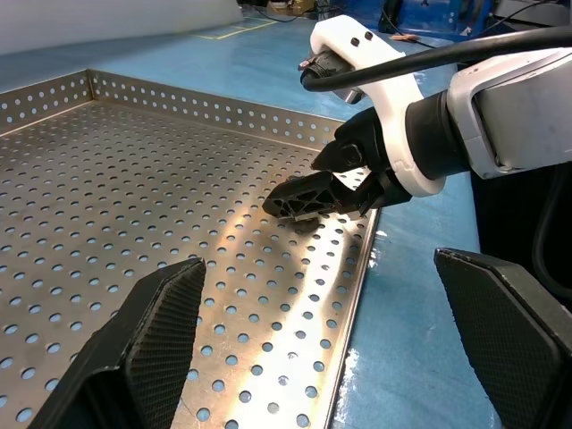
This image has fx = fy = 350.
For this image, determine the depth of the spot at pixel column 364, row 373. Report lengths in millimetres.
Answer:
About 180 millimetres
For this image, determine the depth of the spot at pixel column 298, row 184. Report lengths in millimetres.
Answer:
About 250 millimetres
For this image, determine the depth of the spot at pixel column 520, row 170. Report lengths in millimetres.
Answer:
About 161 millimetres
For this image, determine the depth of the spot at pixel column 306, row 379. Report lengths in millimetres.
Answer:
About 178 millimetres
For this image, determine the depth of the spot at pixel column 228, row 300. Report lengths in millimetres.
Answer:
About 211 millimetres
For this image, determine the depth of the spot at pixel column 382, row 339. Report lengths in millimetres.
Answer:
About 197 millimetres
